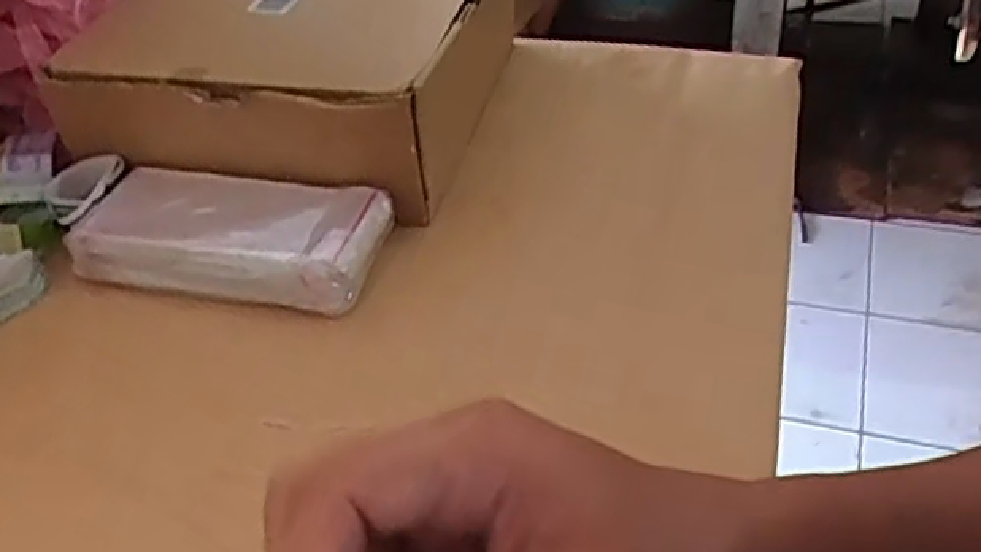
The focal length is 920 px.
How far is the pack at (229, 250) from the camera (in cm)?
58.1
